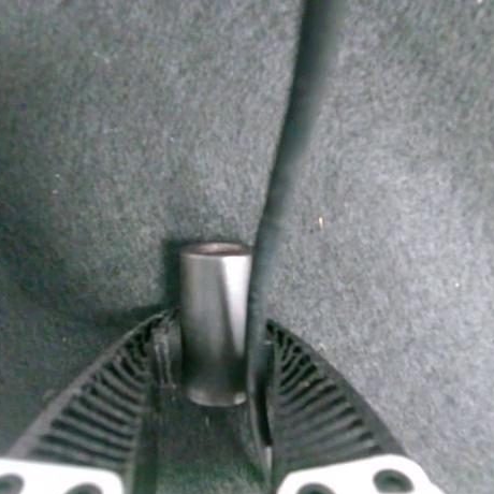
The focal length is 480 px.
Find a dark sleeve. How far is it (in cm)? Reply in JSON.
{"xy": [215, 285], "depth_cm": 12.0}
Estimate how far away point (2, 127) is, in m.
0.141
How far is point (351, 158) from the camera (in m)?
0.149
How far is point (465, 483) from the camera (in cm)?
16.0
